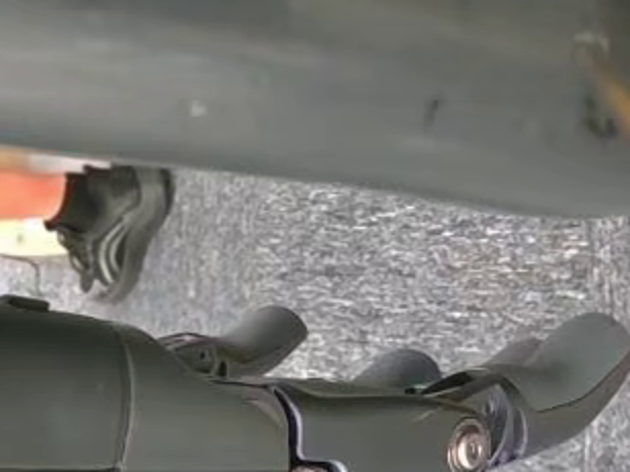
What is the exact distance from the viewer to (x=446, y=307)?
3.356 feet

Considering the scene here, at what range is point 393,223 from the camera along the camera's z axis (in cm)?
110.3

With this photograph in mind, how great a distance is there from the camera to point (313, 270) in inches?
48.64

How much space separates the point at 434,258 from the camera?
3.418 ft

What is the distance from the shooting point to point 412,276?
107.2cm
